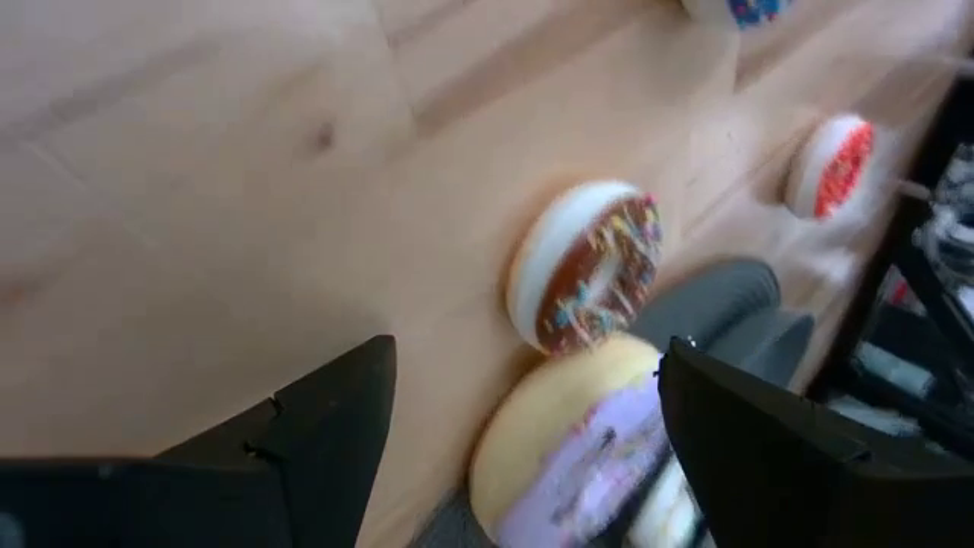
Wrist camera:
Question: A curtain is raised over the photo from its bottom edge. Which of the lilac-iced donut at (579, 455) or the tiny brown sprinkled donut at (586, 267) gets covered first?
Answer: The lilac-iced donut

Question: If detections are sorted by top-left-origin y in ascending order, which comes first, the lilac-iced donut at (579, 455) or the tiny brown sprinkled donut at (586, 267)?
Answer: The tiny brown sprinkled donut

